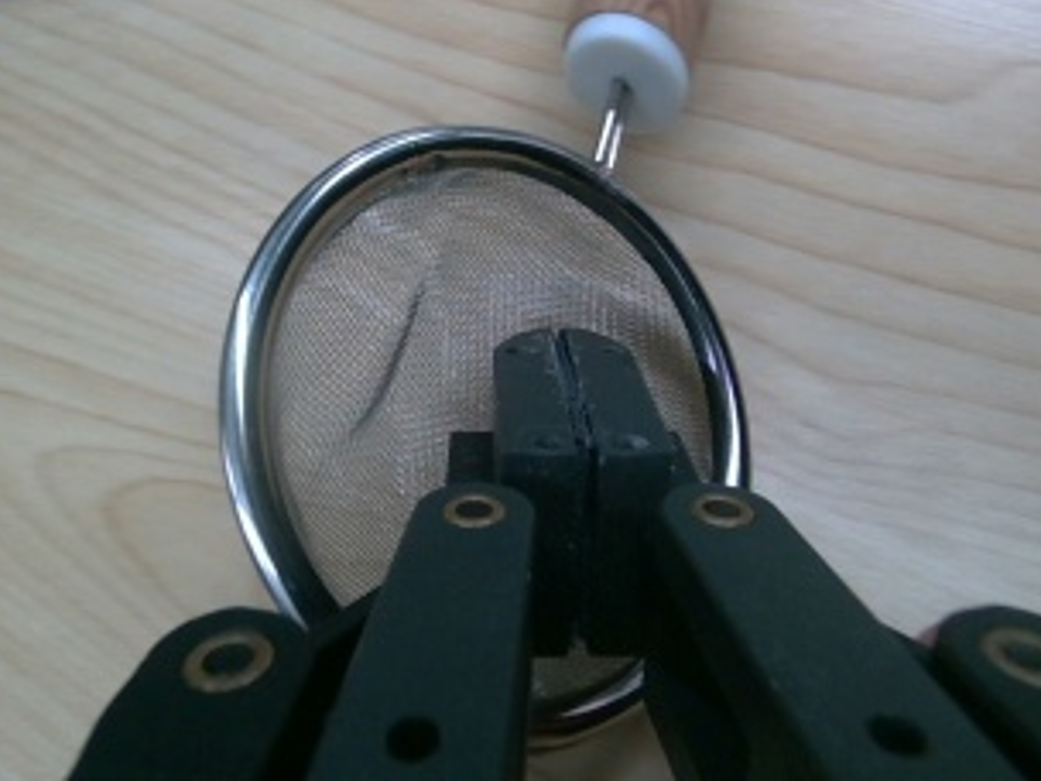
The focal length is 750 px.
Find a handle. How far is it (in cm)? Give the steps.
Position in the image: (642, 1)
Endpoints: (572, 16), (697, 50)
Apparent size = sqrt((697 - 572)**2 + (50 - 16)**2) = 130 px
True size ~ 2.0 cm
Distance = focal length * true size / apparent size = 750 * 2.0 / 130 = 11.5 cm
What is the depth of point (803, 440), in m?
0.109
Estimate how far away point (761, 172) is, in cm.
12.3
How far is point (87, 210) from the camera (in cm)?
13.9
